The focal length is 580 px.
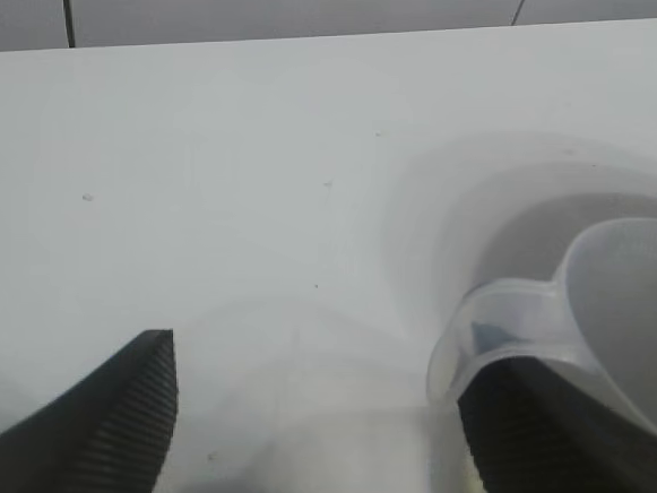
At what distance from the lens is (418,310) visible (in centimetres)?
22.1

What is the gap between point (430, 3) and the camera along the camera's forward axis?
49.4cm

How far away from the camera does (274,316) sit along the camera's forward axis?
208mm

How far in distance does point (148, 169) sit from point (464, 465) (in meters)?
0.17

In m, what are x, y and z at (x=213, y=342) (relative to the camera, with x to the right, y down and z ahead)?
(-0.039, 0.032, 0.196)

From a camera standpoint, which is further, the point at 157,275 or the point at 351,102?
the point at 351,102

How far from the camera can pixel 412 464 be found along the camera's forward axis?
0.18 metres

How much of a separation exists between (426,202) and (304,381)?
0.376ft

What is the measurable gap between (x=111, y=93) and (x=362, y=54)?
159 mm

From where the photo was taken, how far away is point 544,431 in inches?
3.37

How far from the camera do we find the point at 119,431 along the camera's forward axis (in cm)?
9.3

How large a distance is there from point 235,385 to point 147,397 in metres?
0.08

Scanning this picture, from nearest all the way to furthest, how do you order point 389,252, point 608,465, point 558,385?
point 608,465 < point 558,385 < point 389,252

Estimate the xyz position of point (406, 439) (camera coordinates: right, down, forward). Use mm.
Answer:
(24, 60, 183)

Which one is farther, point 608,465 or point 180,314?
point 180,314

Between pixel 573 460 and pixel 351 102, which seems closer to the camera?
pixel 573 460

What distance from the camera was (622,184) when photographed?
30.8 cm

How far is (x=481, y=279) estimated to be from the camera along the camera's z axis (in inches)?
9.36

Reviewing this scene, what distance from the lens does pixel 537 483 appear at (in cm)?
8.9

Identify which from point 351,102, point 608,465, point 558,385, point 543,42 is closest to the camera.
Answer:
point 608,465

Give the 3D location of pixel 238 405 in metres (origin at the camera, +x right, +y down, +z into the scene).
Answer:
(-0.028, 0.049, 0.181)

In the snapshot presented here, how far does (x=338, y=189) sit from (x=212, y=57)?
0.13 m

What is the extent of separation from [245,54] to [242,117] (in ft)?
0.22
